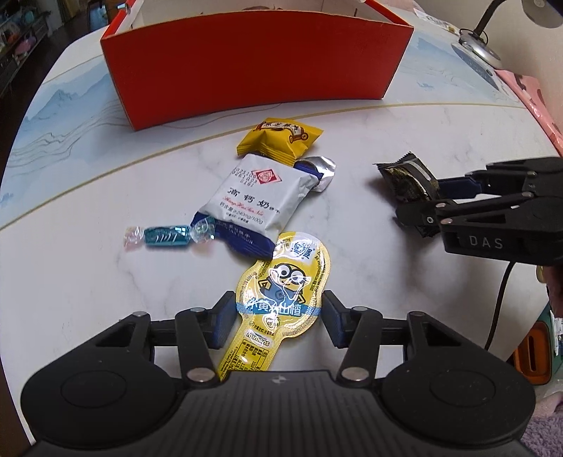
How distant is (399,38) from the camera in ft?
0.602

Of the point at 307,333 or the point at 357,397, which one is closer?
the point at 357,397

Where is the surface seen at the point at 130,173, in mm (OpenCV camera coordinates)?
(-130, -53, 201)

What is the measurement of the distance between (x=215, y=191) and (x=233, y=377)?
6.40 inches

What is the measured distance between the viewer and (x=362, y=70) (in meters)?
0.223

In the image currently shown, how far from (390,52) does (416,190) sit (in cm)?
14.9

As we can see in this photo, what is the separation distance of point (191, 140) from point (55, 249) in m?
0.159

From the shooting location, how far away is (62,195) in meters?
0.186

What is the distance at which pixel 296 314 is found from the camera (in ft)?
0.494

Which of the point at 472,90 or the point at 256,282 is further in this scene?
the point at 472,90

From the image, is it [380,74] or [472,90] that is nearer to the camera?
[380,74]

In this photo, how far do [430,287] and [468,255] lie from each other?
0.252ft

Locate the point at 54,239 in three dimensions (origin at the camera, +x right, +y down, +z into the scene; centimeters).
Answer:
(-19.7, 0.4, 17.0)

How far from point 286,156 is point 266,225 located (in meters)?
0.064

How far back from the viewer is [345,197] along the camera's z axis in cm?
21.1

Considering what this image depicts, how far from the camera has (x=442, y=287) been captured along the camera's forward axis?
0.187 m

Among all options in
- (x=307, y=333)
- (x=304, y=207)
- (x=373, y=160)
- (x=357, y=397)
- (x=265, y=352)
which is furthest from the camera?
(x=373, y=160)

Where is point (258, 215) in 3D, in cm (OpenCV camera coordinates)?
(-1.2, -1.2, 16.8)

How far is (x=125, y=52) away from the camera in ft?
0.456

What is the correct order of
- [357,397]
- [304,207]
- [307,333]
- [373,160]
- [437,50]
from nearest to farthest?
[357,397] < [307,333] < [304,207] < [373,160] < [437,50]

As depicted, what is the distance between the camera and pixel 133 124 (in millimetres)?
211

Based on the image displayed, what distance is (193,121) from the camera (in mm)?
229

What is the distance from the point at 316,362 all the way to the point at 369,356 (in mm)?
103
